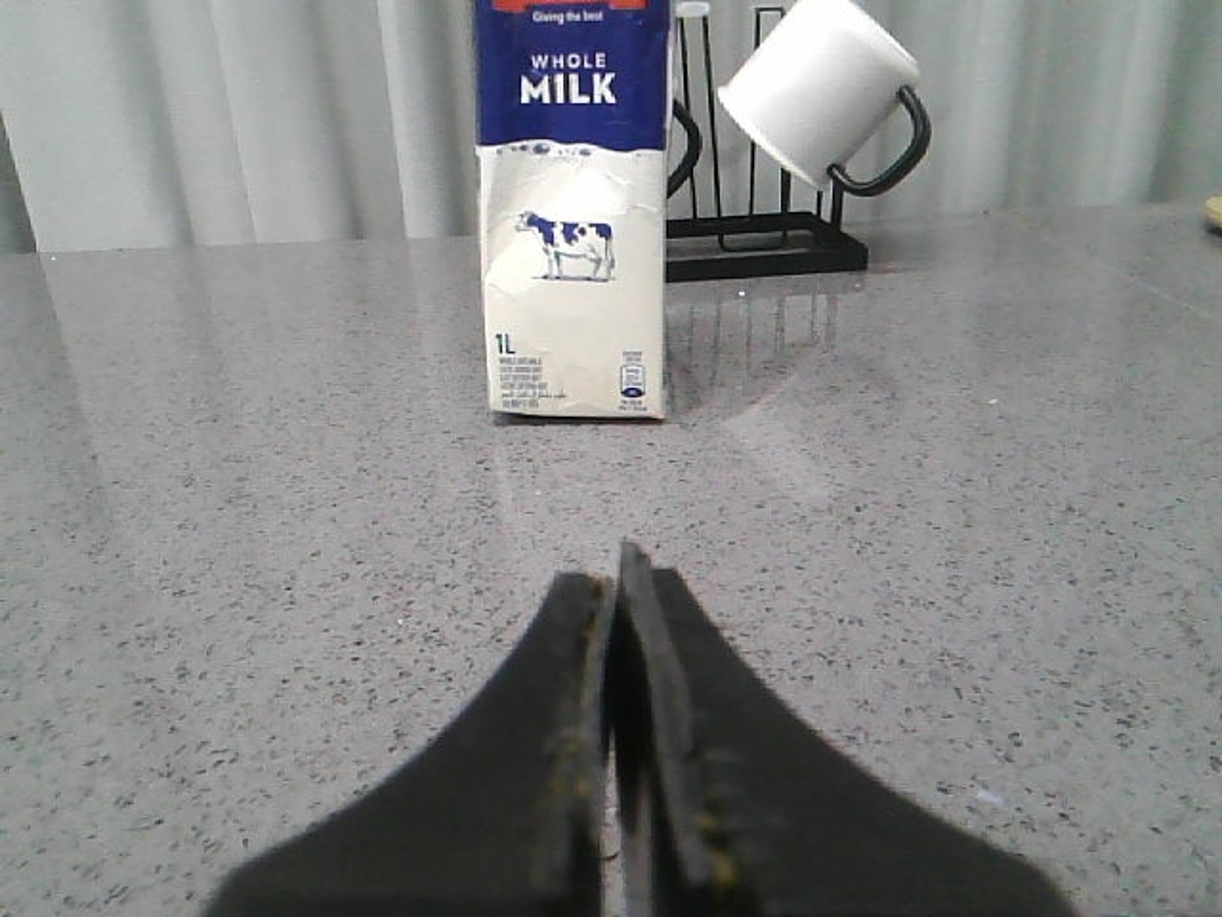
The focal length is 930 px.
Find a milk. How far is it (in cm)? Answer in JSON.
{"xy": [575, 71], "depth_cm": 34.0}
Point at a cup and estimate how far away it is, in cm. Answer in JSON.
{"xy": [829, 75], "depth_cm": 52.9}
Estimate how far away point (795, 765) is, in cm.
7.3
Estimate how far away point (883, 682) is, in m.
0.236
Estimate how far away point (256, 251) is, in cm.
73.6
